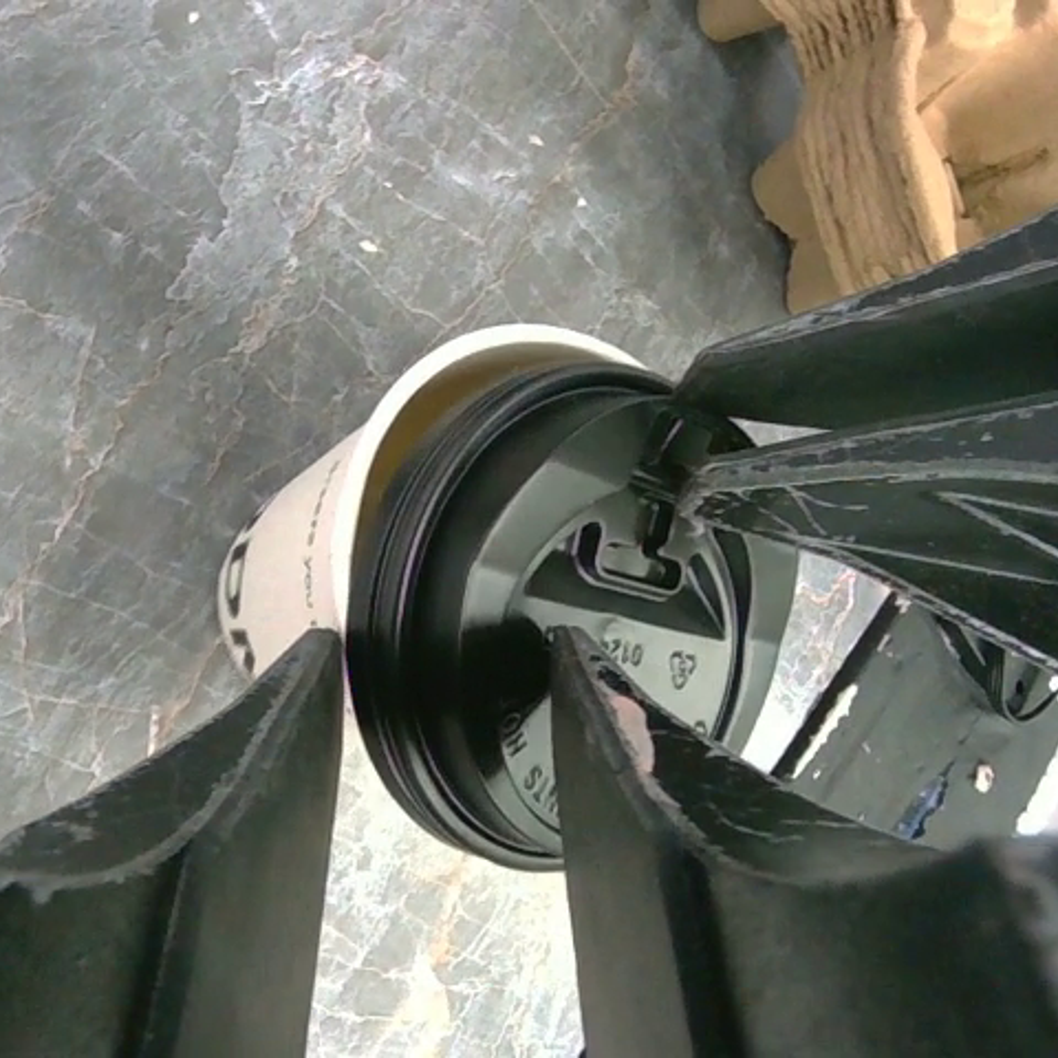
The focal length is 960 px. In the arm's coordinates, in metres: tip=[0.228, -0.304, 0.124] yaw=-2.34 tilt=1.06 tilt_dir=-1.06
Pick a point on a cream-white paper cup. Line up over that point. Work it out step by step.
Cream-white paper cup: pixel (281, 594)
Going straight down, the gripper lands at: (443, 650)
Offset right in the picture ≈ -0.012 m
Offset up in the picture ≈ 0.011 m
Picture right, in the arm's axes = (cos(yaw), sin(yaw)) = (cos(-2.34), sin(-2.34)) = (-0.696, -0.718)
Picture up, in the arm's axes = (-sin(yaw), cos(yaw)) = (0.718, -0.696)
Move = offset right × picture right + offset up × picture up = -0.012 × (-0.696, -0.718) + 0.011 × (0.718, -0.696) = (0.016, 0.001) m
New position = tip + move = (0.228, -0.304) + (0.016, 0.001) = (0.244, -0.303) m
Distance to move = √(0.016² + 0.001²) = 0.016 m
Lined up before the move (within 0.02 m)? 0.016 < 0.02, so yes
